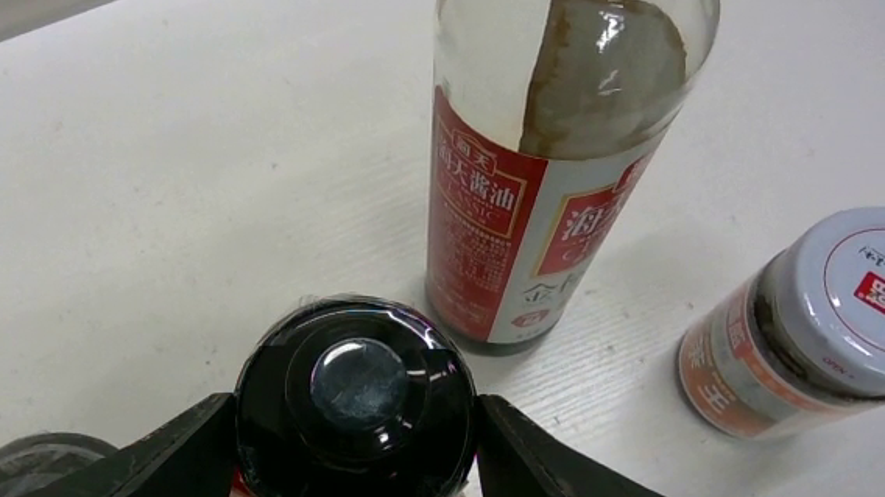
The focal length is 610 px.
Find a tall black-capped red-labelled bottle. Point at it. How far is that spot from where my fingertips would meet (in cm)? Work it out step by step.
Where the fingertips would meet: pixel (355, 409), depth ≈ 14.9 cm
Tall black-capped red-labelled bottle: pixel (357, 446), depth ≈ 12.9 cm
Ahead = object depth - fingertip depth = 12.9 - 14.9 = -2.0 cm
Right of the fingertips ≈ 0.1 cm
Down from the fingertips ≈ 0.6 cm
Distance = sqrt(ahead^2 + right^2 + down^2) = sqrt((-2.0)^2 + 0.1^2 + 0.6^2) = 2.1 cm
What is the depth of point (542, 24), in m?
0.125
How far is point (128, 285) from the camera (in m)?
0.310
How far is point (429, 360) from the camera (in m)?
0.137
